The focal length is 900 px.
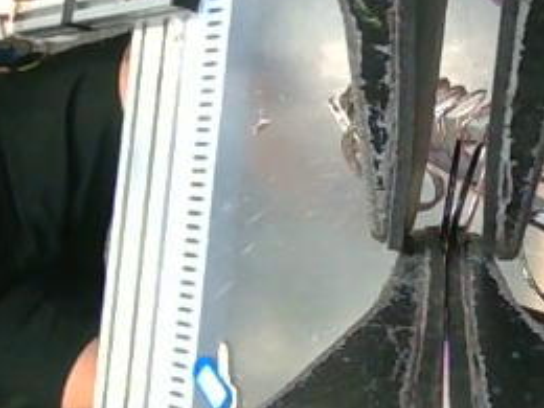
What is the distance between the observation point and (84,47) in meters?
0.971

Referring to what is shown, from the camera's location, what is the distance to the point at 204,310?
738mm

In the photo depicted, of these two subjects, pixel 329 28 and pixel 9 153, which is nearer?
pixel 329 28

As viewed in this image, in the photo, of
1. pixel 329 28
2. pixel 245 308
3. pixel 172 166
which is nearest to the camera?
pixel 329 28

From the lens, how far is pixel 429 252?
0.429 ft

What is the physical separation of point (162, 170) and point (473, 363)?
70.3cm

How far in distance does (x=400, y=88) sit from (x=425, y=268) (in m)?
0.028

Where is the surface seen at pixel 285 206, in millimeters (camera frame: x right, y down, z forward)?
(13, 1, 682)

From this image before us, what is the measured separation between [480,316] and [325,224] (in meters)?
0.550

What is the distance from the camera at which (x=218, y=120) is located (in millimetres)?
739

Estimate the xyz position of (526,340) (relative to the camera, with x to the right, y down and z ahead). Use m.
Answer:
(0.027, 0.015, 0.095)

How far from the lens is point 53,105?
0.989 meters

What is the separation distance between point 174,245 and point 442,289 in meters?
0.655

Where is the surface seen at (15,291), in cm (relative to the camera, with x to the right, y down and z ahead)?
(-26.8, 9.3, 105.7)

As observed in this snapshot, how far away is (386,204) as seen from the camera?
123 millimetres

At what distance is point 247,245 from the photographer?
2.323ft

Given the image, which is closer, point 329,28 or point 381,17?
point 381,17

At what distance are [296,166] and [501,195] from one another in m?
0.560

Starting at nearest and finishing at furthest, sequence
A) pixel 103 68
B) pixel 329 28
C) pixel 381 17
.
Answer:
pixel 381 17 → pixel 329 28 → pixel 103 68

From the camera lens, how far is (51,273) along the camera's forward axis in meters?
1.078

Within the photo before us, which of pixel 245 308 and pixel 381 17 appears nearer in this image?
pixel 381 17

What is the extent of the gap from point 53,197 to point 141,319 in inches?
11.40

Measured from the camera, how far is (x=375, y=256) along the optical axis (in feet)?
2.025
